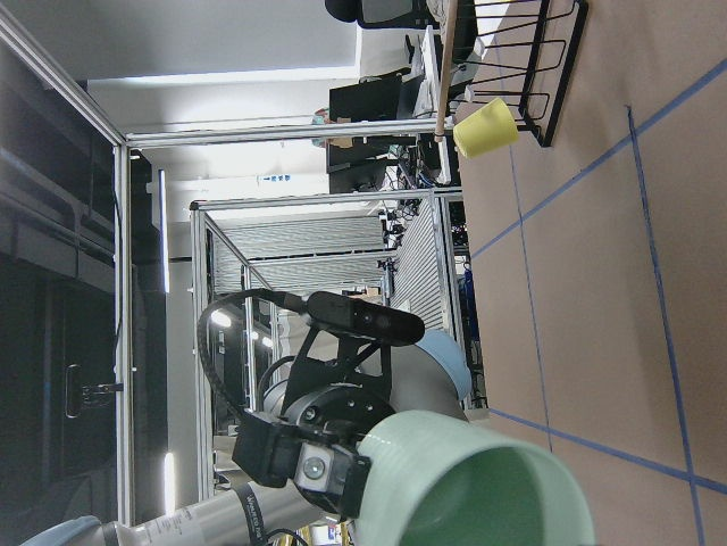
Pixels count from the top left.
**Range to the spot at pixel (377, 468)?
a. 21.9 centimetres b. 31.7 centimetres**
a.

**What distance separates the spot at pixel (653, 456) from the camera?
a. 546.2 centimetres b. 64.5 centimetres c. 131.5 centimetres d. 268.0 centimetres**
b.

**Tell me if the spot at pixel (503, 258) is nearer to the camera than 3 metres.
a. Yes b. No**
a.

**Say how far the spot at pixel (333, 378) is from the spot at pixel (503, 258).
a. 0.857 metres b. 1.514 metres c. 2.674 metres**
a.

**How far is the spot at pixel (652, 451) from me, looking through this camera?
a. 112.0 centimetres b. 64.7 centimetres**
b.

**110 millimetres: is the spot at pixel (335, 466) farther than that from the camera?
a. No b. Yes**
b.

